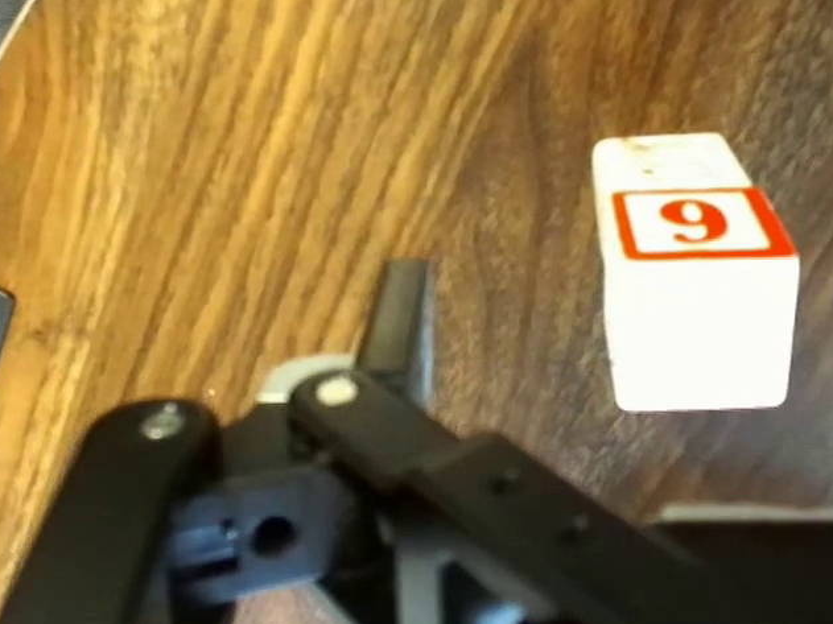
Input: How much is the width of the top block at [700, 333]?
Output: For the top block at [700, 333], the width is 3.3 cm.
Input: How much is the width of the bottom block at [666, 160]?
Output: For the bottom block at [666, 160], the width is 3.3 cm.
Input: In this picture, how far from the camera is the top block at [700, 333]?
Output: From the lens, the top block at [700, 333] is about 16.7 cm away.
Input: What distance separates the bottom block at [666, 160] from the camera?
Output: The bottom block at [666, 160] lies at roughly 20.1 cm from the camera.
